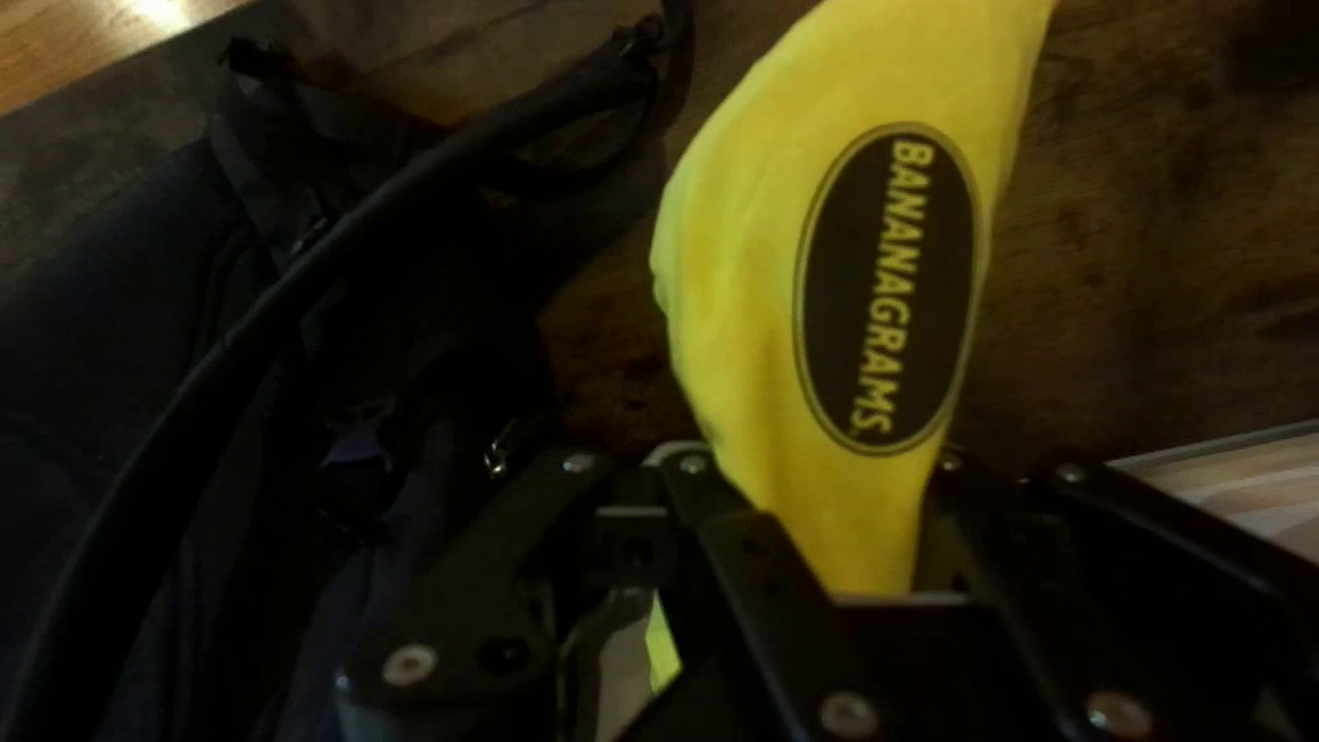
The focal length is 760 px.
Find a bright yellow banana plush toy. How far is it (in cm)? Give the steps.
Pixel: (821, 248)
Edge pixels: (657, 225), (976, 304)
Size in the image = √((976 − 657)² + (304 − 225)²) = 329 px
Actual size ≈ 5.3 cm
Depth = focal length × actual size / size in the image = 760 × 5.3 / 329 = 12.2 cm
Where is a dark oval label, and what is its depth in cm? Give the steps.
Pixel: (886, 259)
Edge pixels: (873, 453), (895, 126)
Size in the image = √((895 − 873)² + (453 − 126)²) = 328 px
Actual size ≈ 4.9 cm
Depth = focal length × actual size / size in the image = 760 × 4.9 / 328 = 11.4 cm
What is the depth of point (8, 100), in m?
0.418
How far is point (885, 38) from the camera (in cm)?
11.3
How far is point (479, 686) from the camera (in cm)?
8.3
